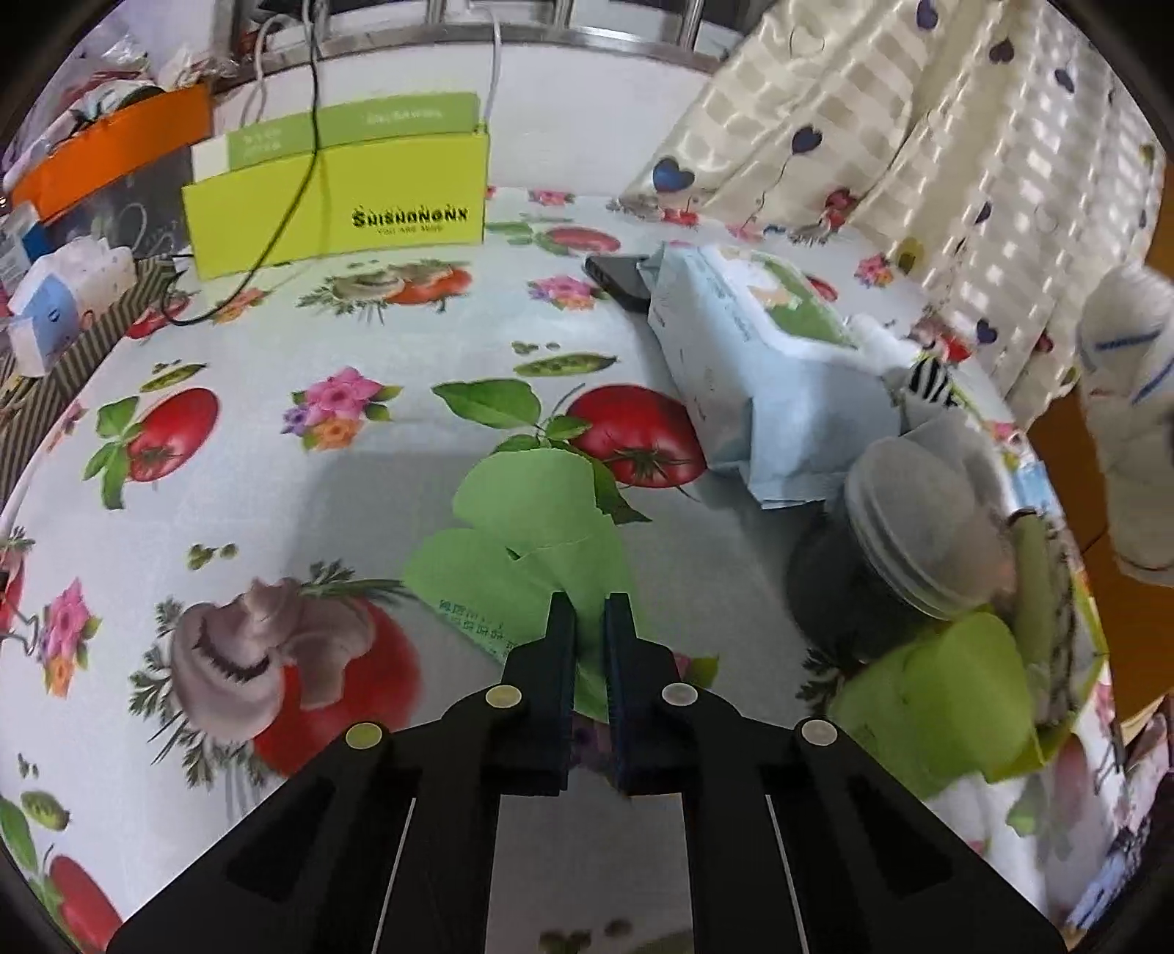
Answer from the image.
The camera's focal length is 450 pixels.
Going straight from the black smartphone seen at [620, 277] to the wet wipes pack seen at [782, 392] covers 0.18 m.
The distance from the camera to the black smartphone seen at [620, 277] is 0.29 m.
